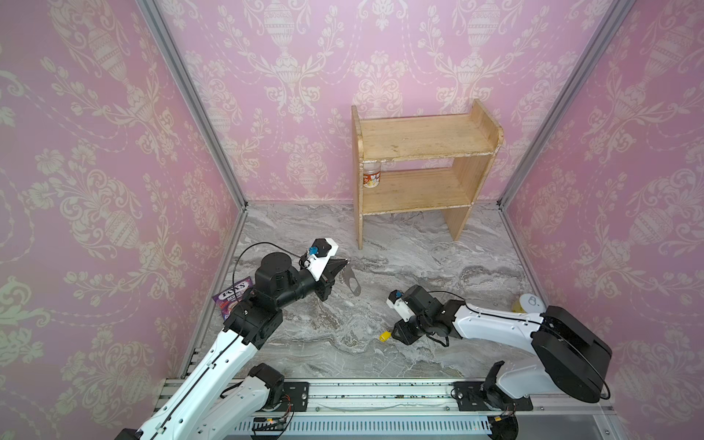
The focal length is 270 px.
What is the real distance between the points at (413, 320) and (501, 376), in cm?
23.4
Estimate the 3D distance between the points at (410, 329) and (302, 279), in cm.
35.7
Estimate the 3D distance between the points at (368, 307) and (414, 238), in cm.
35.3
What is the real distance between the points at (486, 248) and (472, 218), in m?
0.160
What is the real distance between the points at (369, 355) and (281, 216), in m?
0.685
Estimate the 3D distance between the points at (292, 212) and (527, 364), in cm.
97.6
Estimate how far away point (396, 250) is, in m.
1.067
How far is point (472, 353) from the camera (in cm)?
82.4
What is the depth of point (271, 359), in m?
0.812
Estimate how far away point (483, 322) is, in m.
0.554
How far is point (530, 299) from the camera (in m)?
0.871
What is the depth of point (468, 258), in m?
1.047
